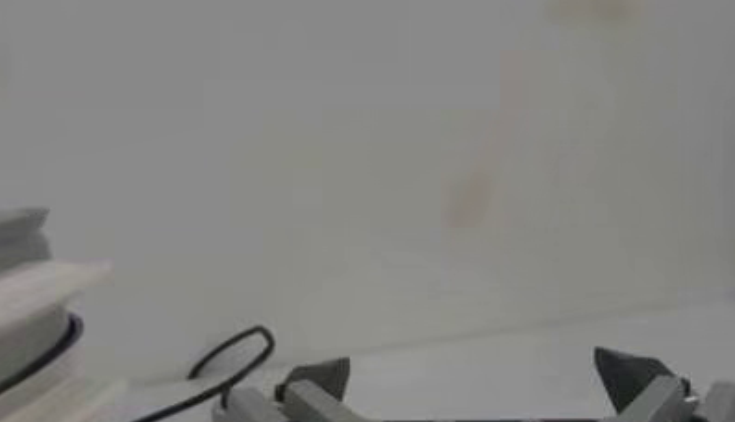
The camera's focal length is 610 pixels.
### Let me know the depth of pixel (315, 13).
Estimated at 571 mm.

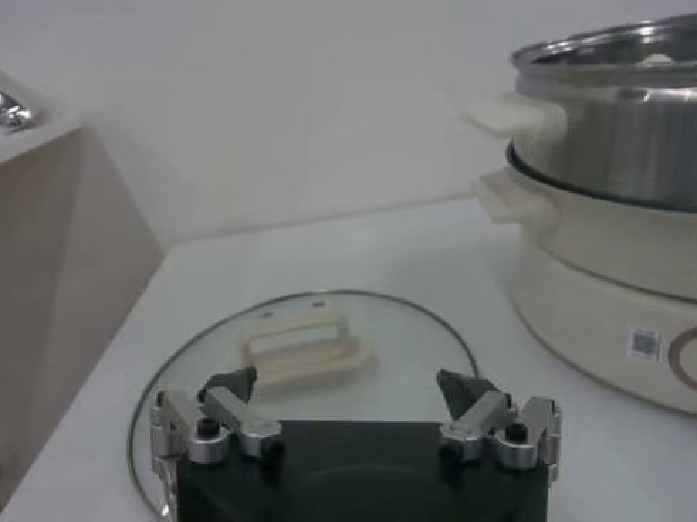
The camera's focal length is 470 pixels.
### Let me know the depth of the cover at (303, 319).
Estimated at 373 mm.

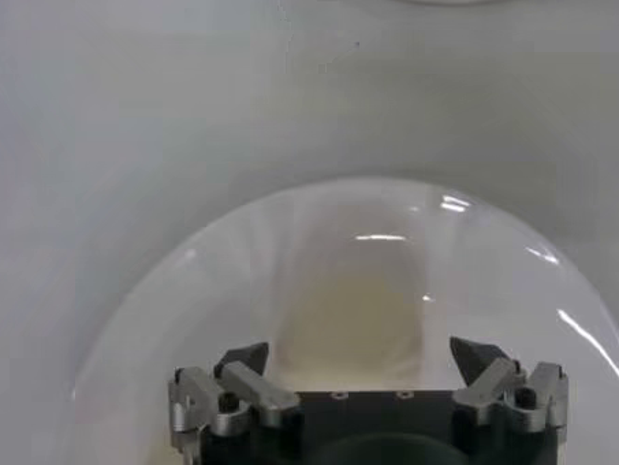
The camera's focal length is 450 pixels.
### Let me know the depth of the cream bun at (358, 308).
Estimated at 245 mm.

